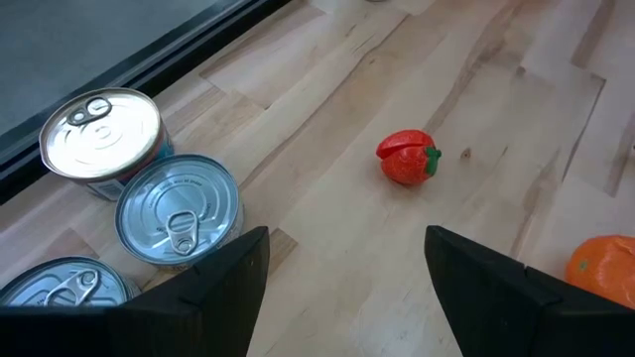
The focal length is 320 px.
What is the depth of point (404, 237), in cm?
25.8
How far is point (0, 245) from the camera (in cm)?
24.0
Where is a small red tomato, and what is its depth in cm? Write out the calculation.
Position in the image: (409, 154)
Opposite edges: (384, 173), (432, 142)
Span in pixels = √((432 - 384)² + (173 - 142)²) = 57 px
Physical span ≈ 4.5 cm
Distance = focal length × physical span / span in pixels = 320 × 4.5 / 57 = 25.3 cm
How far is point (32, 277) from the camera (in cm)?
20.0
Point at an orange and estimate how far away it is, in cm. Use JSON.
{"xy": [600, 266], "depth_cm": 21.1}
